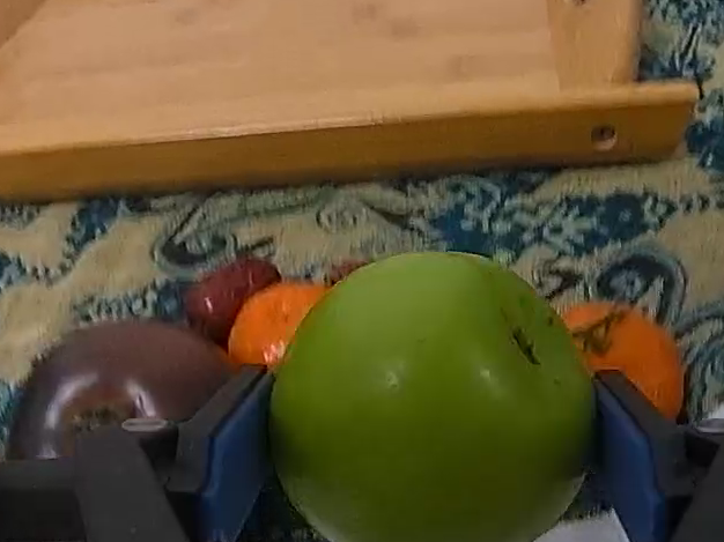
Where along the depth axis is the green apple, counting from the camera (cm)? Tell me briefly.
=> Measured from the camera, the green apple is 11.1 cm away.
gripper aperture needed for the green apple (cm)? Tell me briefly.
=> Side to side, the width of the green apple is about 4.7 cm.
